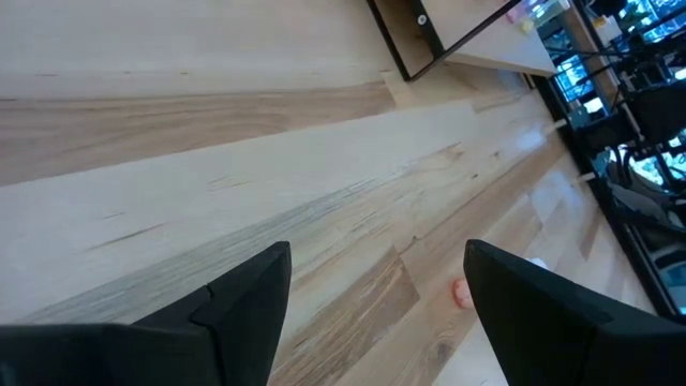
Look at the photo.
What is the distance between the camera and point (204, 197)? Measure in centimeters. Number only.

16

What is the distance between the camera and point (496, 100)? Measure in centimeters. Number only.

48

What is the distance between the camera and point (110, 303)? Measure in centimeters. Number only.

13

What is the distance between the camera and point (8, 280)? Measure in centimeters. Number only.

11

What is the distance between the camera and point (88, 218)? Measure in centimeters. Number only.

13

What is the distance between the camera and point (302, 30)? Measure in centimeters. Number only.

25

